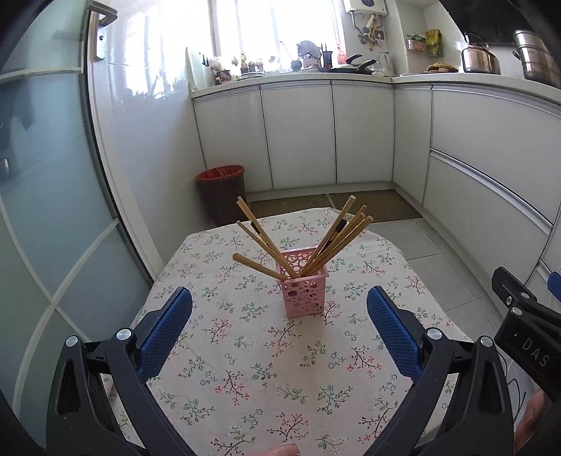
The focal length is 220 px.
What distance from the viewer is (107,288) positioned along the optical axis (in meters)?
0.34

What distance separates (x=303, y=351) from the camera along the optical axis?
30.5 cm

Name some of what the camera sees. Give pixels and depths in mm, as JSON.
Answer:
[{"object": "floral tablecloth", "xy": [245, 354], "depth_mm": 308}]

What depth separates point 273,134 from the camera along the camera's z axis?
3.786ft

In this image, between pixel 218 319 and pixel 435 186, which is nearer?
pixel 218 319

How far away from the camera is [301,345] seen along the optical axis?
1.032ft

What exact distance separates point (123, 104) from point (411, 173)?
1378 millimetres

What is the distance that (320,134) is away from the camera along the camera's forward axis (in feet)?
3.79

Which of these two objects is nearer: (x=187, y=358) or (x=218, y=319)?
(x=187, y=358)

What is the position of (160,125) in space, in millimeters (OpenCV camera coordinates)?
(-504, -436, 731)

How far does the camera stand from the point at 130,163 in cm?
55.7

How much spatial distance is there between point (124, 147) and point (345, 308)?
0.75m

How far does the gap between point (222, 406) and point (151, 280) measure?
380mm

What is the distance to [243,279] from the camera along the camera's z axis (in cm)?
46.1

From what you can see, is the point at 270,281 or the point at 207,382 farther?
the point at 270,281

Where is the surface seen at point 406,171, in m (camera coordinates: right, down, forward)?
(0.743, -0.343, 1.092)

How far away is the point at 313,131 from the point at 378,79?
20.95 inches

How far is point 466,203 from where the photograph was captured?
62.8 cm
